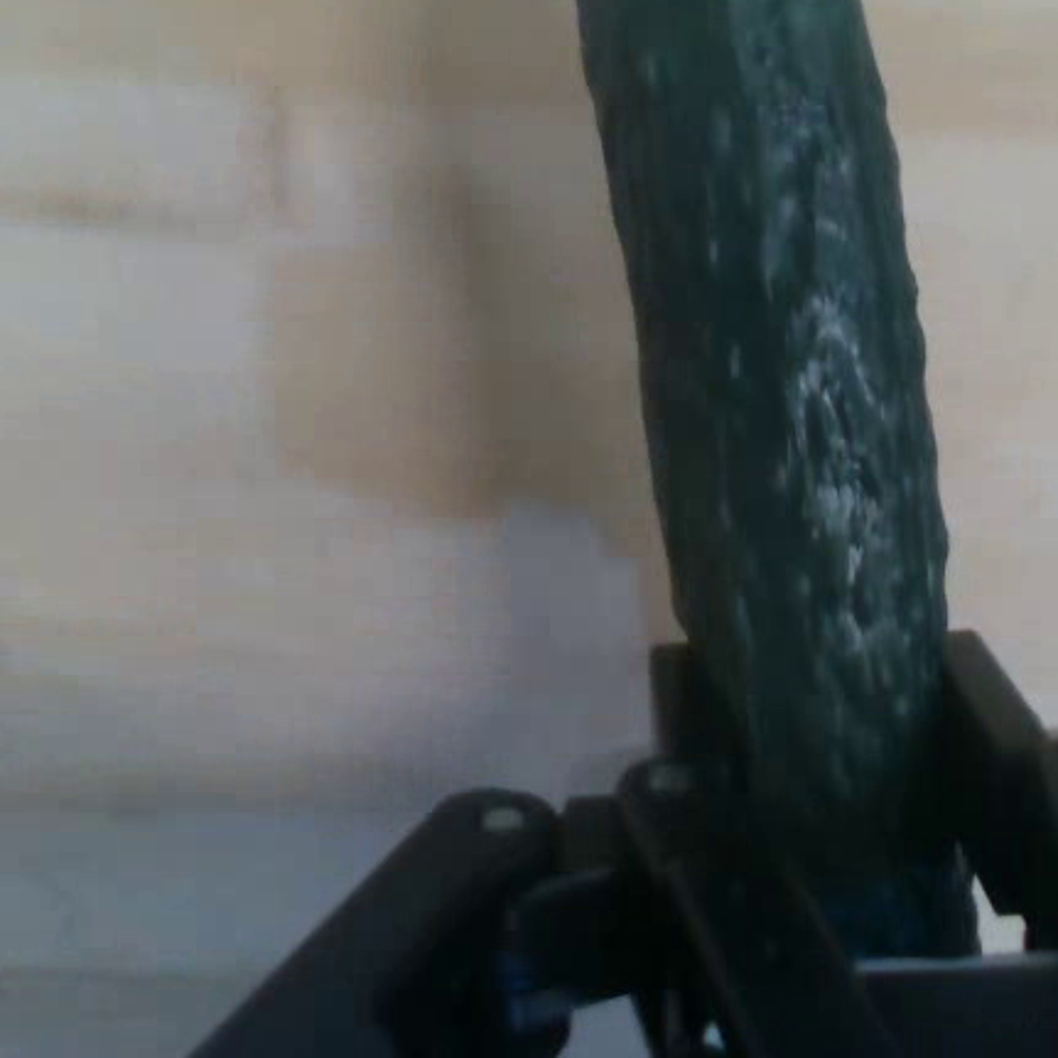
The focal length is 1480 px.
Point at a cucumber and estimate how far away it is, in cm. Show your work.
Position in the image: (772, 381)
Edges: (648, 441), (926, 395)
Apparent size = √((926 − 648)² + (441 − 395)²) = 282 px
Actual size ≈ 3.2 cm
Depth = focal length × actual size ÷ apparent size = 1480 × 3.2 ÷ 282 = 16.8 cm
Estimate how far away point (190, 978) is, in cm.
23.7
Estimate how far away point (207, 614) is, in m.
0.243
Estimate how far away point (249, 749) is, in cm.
24.1
